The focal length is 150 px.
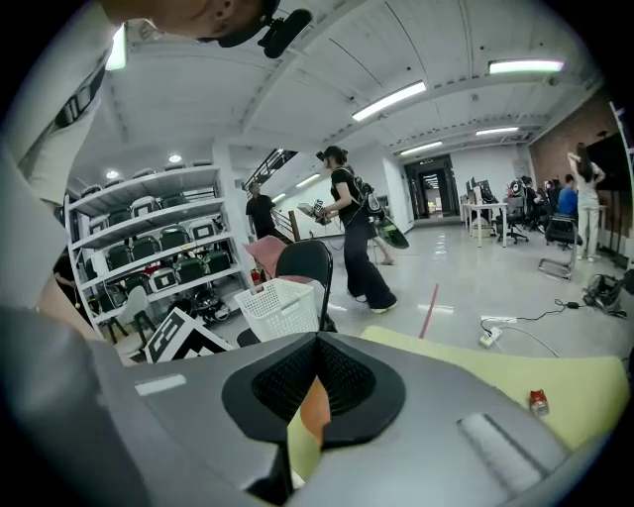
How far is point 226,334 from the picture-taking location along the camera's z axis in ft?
4.593

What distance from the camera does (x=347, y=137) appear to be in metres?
2.743

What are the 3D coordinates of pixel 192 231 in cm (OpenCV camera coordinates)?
(-139.7, -29.8, 138.0)

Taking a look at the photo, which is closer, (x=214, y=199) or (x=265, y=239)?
(x=265, y=239)

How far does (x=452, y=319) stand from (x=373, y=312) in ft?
2.183

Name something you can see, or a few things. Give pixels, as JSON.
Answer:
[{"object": "shelving", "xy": [149, 258]}]

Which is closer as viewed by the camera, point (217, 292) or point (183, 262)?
point (183, 262)

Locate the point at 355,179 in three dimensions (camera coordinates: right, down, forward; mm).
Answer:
(335, -699, 1230)

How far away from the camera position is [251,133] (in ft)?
6.788

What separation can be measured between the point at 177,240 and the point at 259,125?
2358mm

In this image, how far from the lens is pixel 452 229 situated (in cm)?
363.2

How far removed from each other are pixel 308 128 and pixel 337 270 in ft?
9.631

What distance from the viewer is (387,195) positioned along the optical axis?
3660 millimetres

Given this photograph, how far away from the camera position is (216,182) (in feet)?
5.885

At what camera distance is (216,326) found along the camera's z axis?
62.05 inches

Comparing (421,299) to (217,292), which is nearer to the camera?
(421,299)

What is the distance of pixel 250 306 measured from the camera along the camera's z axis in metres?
0.728

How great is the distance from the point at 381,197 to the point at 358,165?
1210 mm
